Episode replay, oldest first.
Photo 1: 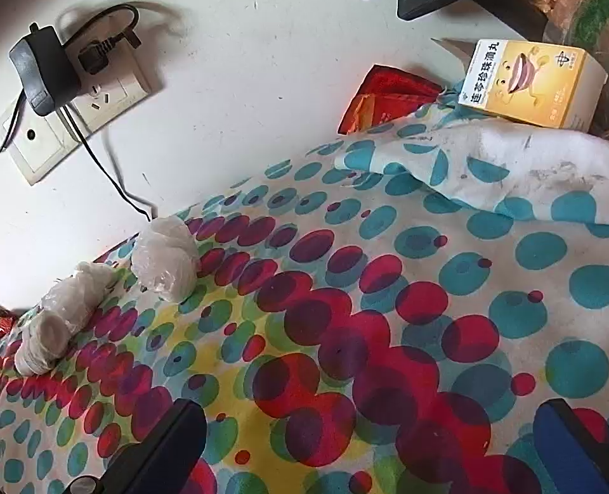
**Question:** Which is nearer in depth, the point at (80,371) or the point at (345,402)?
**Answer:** The point at (345,402)

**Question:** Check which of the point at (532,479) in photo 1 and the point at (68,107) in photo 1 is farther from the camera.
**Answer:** The point at (68,107) in photo 1

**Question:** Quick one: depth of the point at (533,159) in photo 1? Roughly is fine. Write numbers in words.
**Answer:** Seven inches

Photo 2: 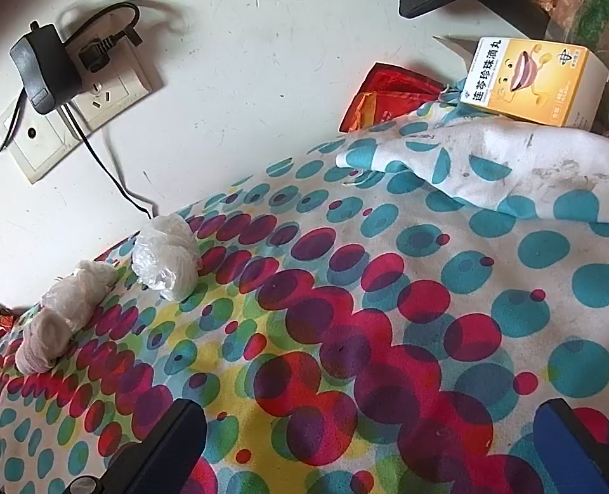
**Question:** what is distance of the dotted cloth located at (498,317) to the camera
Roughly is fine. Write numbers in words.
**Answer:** Six inches

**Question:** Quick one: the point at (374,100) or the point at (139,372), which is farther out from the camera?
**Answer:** The point at (374,100)

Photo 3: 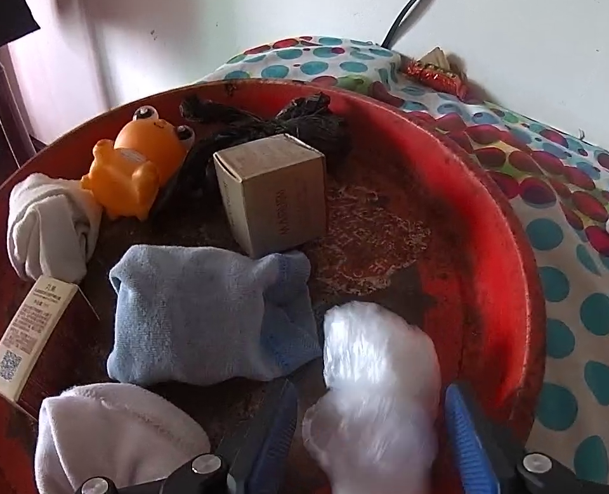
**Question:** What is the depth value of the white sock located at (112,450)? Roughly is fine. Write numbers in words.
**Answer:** Four inches

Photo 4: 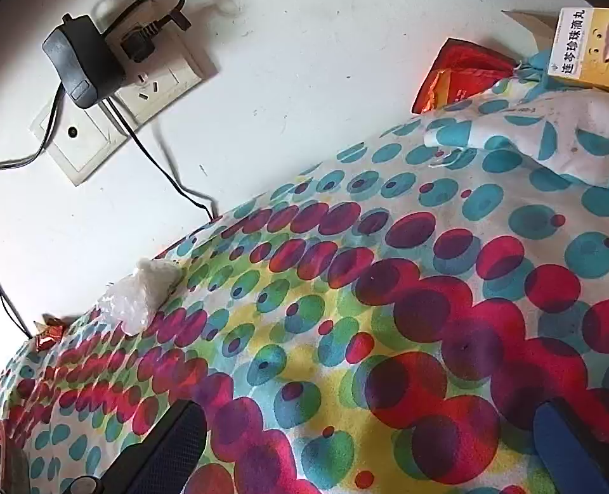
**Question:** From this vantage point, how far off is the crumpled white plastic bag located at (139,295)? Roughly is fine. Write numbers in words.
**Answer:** Eleven inches

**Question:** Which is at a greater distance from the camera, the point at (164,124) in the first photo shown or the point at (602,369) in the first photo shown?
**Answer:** The point at (164,124) in the first photo shown

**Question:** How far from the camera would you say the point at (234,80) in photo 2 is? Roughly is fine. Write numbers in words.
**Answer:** Twelve inches

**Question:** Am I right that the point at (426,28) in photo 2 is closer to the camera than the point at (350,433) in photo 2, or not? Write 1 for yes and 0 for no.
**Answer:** 0

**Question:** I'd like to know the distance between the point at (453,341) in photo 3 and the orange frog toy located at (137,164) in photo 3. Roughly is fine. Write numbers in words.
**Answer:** Eight inches

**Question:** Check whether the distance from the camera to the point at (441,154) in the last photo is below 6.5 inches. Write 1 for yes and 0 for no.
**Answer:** 0

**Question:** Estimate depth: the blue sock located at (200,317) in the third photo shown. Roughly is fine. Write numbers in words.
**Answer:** Five inches

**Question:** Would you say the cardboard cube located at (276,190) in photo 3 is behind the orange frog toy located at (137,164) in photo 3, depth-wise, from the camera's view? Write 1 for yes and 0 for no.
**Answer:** 0

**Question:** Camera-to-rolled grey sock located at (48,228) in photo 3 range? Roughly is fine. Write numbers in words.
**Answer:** Seven inches

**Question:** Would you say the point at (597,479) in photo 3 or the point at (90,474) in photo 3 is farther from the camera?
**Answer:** The point at (597,479) in photo 3

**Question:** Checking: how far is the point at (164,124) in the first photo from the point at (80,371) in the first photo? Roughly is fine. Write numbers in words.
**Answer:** Nine inches

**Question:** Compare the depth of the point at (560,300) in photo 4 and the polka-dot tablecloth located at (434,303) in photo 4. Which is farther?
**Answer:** The polka-dot tablecloth located at (434,303) in photo 4

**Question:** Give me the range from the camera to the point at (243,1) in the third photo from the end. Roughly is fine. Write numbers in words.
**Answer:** Eleven inches

